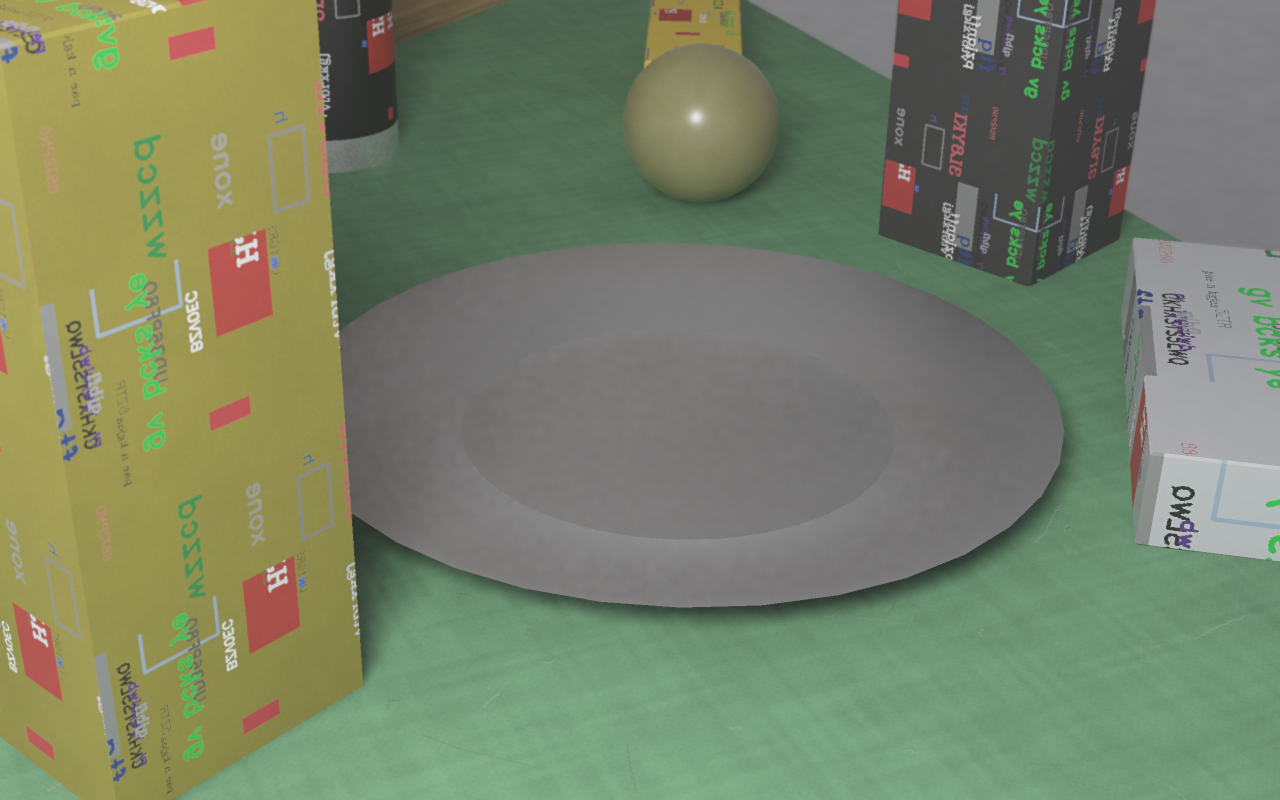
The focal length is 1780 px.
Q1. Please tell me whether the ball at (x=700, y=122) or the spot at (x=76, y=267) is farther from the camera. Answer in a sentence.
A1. The ball at (x=700, y=122) lies farther out.

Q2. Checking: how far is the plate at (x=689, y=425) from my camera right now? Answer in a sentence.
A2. The plate at (x=689, y=425) sits about 58.5 centimetres away.

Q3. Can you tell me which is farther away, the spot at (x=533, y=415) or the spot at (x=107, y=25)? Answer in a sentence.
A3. The spot at (x=533, y=415) sits farther back.

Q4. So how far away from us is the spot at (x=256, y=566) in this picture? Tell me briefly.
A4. Roughly 42.1 centimetres from the viewpoint.

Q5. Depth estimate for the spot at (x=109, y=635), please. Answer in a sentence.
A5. The camera is 39.3 centimetres from the spot at (x=109, y=635).

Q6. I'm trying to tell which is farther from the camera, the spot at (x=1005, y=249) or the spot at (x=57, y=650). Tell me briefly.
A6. The spot at (x=1005, y=249), by depth.

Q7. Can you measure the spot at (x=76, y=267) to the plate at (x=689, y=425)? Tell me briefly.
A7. ~26.6 centimetres

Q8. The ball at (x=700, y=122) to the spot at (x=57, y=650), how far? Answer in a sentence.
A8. I'd say 39.8 centimetres.

